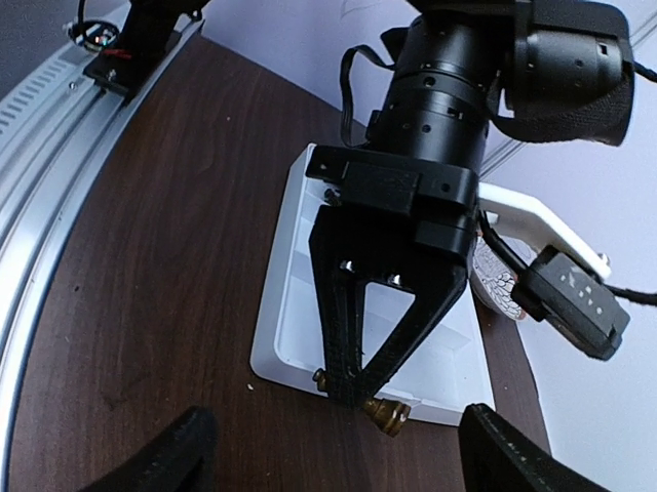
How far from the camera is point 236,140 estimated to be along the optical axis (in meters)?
0.380

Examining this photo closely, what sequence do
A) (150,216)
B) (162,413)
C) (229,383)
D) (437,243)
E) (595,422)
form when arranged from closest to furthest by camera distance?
(437,243) → (162,413) → (229,383) → (150,216) → (595,422)

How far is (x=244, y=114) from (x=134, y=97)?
14.8 cm

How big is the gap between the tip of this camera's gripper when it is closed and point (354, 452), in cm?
20.0

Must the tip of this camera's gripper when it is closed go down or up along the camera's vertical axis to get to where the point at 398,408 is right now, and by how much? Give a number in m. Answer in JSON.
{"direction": "down", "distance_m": 0.020}

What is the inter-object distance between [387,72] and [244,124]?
0.342m

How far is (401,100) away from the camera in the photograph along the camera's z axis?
0.488 ft

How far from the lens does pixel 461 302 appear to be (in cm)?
44.0

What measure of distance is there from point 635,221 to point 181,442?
0.745 meters

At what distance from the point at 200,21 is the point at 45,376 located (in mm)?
586

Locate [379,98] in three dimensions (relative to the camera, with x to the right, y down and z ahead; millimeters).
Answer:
(90, -285, 645)

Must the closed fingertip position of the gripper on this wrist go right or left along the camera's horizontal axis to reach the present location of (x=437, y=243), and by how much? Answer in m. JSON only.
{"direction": "right", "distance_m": 0.034}

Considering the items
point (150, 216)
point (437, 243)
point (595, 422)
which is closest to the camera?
point (437, 243)

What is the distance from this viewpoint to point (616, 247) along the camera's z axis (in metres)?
0.510

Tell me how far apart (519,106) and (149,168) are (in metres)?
0.291

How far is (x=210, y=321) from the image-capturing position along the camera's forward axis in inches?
9.63

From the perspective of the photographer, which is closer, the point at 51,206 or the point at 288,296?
the point at 51,206

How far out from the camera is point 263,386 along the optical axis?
241mm

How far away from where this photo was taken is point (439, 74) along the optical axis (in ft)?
0.466

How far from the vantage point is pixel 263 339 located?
24.0 cm

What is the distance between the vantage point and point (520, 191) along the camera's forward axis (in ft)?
2.405

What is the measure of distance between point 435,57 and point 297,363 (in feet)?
0.656

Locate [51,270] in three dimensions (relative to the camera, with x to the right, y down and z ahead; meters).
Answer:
(-0.189, 0.018, 0.181)

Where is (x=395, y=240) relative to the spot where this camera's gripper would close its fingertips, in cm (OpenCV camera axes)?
(2.3, -5.6, 4.4)

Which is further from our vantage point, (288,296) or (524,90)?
(288,296)

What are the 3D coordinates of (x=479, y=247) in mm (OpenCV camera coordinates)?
(262, 8, 586)

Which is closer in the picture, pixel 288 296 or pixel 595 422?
pixel 288 296
